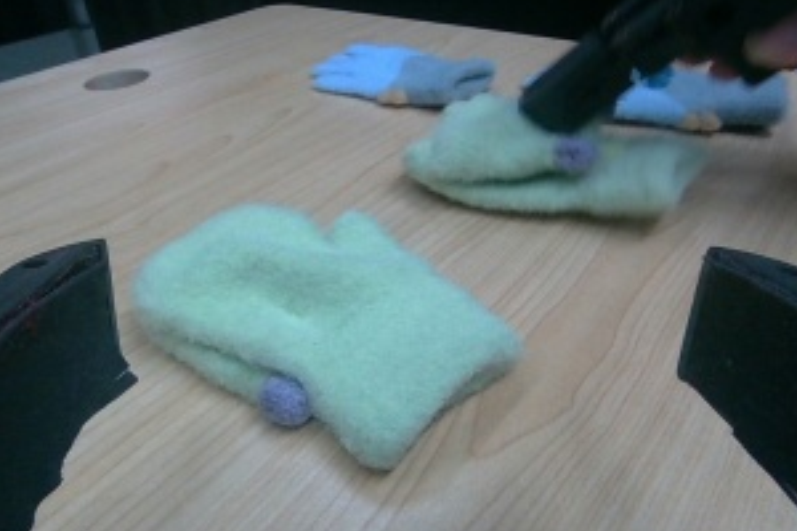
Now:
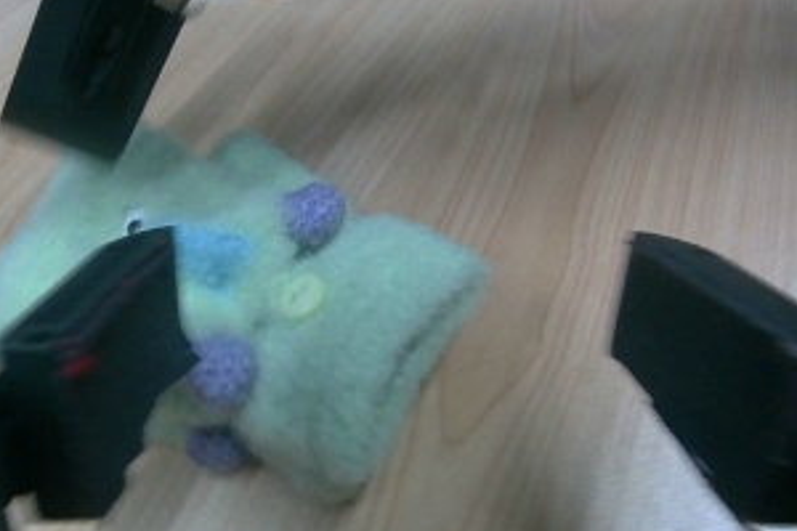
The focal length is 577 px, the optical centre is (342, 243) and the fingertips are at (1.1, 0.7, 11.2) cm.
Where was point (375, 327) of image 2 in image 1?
[424, 362]
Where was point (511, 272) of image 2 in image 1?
[557, 344]
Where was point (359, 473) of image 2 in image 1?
[391, 458]
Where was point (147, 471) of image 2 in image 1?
[212, 411]
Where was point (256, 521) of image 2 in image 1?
[301, 464]
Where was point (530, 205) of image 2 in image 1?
[585, 301]
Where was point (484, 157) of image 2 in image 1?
[554, 258]
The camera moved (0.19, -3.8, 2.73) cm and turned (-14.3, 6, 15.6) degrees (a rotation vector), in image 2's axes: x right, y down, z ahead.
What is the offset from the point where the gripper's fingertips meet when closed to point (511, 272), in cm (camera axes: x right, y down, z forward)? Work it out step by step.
Same point in image 1: (557, 344)
Lens distortion: small
With the camera's turn undone = (557, 344) rotated by (14.3, -6, -15.6) degrees = (490, 148)
Parallax in y = 148 - 272 = -124 px
Pixels from centre = 148 - 243 = -95 px
Depth = (focal length * move down - pixels from centre * move ahead) / parallax = (577 * (-3.8) - (-95) * 2.73) / (-124) = (-2192.6 - (-259.35)) / (-124) = -1933.25 / (-124) = 15.6 cm
Right of the camera = (x - centre x) * depth / focal length = (511 - 342) * 15.6 / 577 = 4.6 cm
Down from the camera = (y - centre y) * depth / focal length = (272 - 243) * 15.6 / 577 = 0.8 cm
From the fingertips = (right, down, depth) - fingertips = (4.6, 0.8, 15.6) - (1.1, 0.7, 11.2) = (3.5, 0.1, 4.4) cm
Between the fingers? no
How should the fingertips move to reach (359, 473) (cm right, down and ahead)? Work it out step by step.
Same point in image 1: (391, 458)
Lens distortion: small
With the camera's turn undone = (391, 458) rotated by (14.3, -6, -15.6) degrees = (364, 294)
Parallax in y = 294 - 473 = -179 px
Pixels from centre = 294 - 243 = 51 px
Depth = (focal length * move down - pixels from centre * move ahead) / parallax = (577 * (-3.8) - 51 * 2.73) / (-179) = (-2192.6 - 139.23) / (-179) = -2331.83 / (-179) = 13.0 cm
Right of the camera = (x - centre x) * depth / focal length = (359 - 342) * 13.0 / 577 = 0.4 cm
Down from the camera = (y - centre y) * depth / focal length = (473 - 243) * 13.0 / 577 = 5.2 cm
From the fingertips = (right, down, depth) - fingertips = (0.4, 5.2, 13.0) - (1.1, 0.7, 11.2) = (-0.7, 4.5, 1.8) cm
Between the fingers? no
